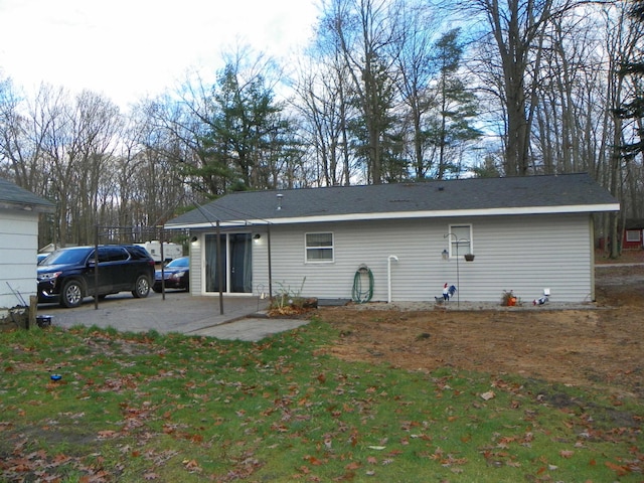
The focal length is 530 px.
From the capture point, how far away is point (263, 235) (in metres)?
16.0

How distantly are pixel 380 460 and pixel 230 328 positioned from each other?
6877 mm

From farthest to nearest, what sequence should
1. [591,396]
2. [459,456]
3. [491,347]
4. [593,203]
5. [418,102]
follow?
[418,102], [593,203], [491,347], [591,396], [459,456]

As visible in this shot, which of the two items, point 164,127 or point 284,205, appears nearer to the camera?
point 284,205

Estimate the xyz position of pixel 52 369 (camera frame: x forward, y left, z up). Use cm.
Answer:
(648, 327, -156)

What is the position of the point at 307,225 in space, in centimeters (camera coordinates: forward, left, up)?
(1546, 42, 45)

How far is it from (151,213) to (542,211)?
30.8 m

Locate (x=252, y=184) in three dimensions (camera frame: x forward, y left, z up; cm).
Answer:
(3130, 410, 333)

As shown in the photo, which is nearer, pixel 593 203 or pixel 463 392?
pixel 463 392

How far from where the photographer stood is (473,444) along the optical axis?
4.20 m

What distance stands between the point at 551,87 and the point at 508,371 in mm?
19649

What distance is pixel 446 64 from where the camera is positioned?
27703 millimetres

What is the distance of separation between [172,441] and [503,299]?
10894mm

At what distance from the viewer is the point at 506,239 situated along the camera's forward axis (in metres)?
13.9

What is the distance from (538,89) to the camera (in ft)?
73.2

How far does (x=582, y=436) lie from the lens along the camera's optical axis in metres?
4.39

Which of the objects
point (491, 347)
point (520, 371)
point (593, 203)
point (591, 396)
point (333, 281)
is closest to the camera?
point (591, 396)

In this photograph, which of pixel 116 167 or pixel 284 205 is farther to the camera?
pixel 116 167

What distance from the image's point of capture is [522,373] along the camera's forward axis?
6.59 metres

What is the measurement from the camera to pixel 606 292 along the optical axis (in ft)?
53.1

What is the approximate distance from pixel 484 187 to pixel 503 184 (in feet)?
1.93

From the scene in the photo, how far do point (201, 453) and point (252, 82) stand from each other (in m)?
29.2

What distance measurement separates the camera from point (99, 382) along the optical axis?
600 centimetres
